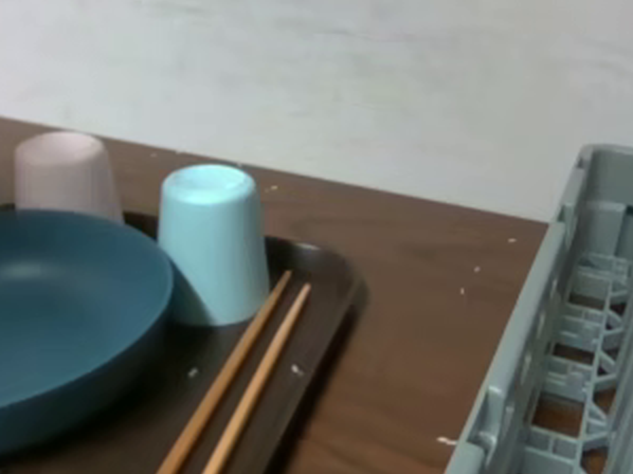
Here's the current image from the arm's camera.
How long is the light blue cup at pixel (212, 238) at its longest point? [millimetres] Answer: 100 millimeters.
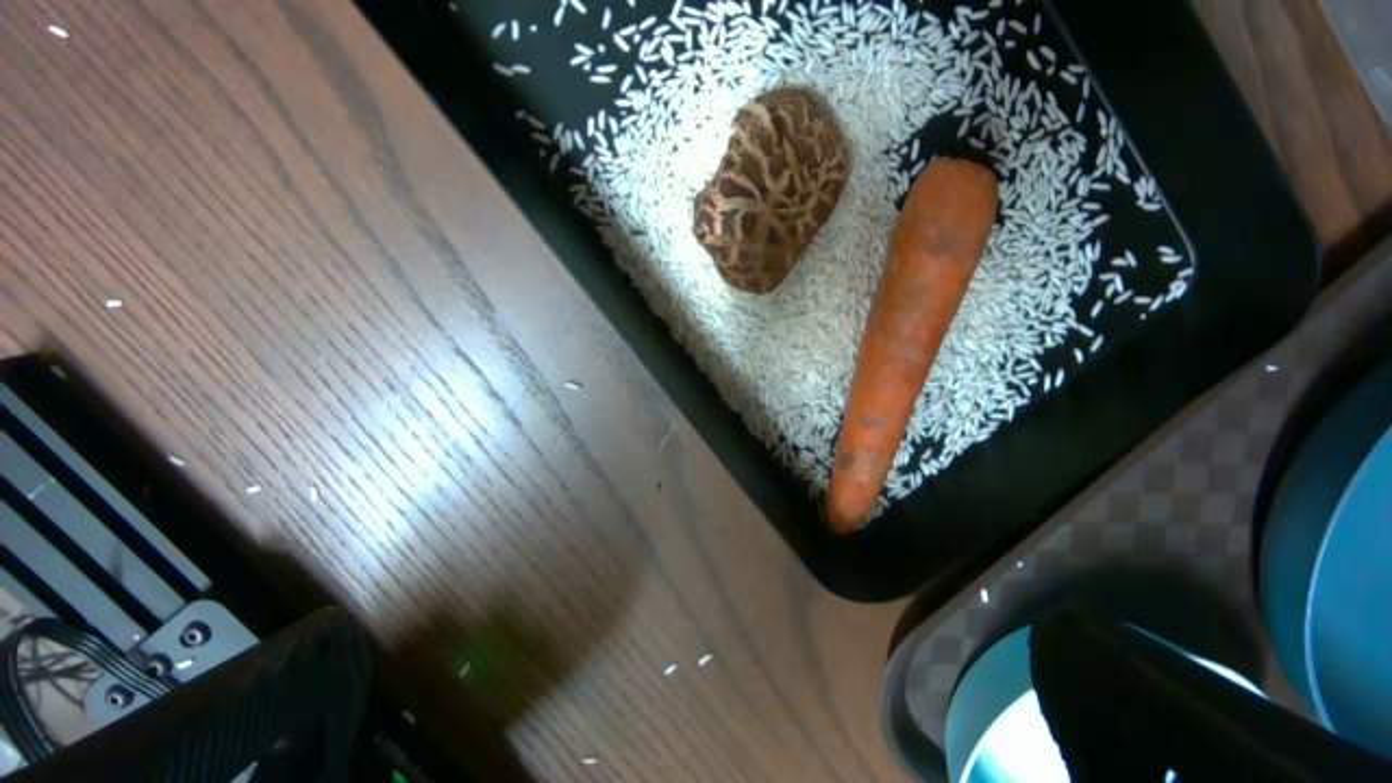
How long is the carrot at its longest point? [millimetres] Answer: 135 millimeters.
